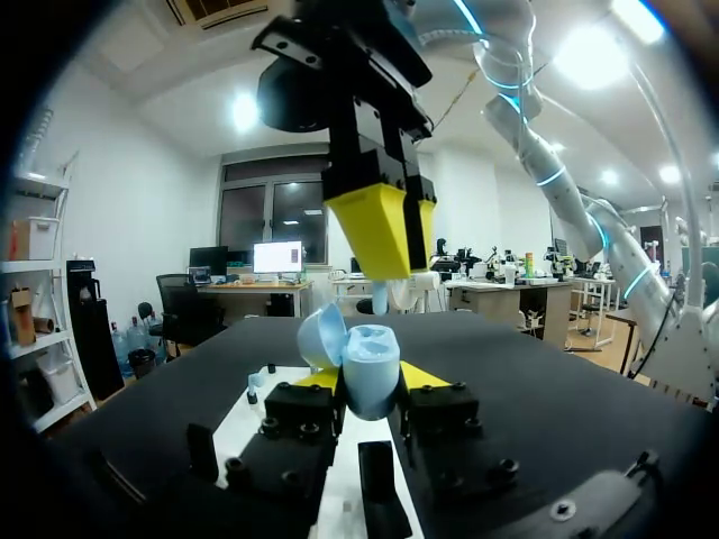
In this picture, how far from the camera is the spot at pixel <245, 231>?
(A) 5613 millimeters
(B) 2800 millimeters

(B)

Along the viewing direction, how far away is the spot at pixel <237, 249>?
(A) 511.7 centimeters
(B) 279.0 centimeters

(B)

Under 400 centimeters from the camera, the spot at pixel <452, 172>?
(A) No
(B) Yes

(B)

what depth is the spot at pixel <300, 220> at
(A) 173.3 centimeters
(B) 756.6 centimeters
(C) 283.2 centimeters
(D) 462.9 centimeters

(C)

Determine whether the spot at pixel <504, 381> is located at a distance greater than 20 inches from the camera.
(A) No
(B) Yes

(A)

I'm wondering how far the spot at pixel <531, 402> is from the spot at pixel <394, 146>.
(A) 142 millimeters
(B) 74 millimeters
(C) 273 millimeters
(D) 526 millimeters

(C)

